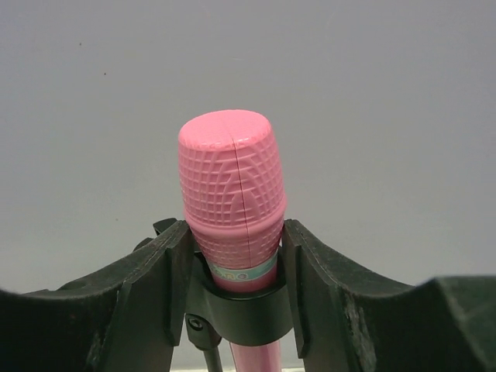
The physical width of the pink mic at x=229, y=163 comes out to 4.0 cm.
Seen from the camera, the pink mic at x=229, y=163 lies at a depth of 10.3 cm.
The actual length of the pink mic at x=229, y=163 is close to 8.0 cm.
